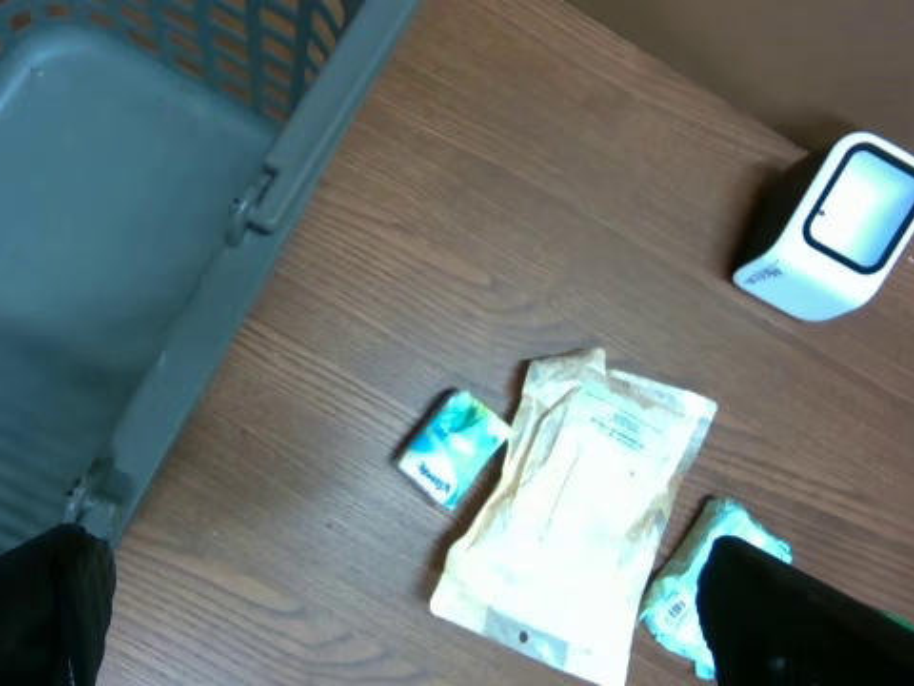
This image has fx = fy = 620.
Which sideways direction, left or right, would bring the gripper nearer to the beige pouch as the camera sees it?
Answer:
right
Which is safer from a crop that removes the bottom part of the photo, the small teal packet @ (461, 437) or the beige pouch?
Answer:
the small teal packet
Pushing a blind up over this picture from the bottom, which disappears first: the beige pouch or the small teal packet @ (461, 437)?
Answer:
the beige pouch
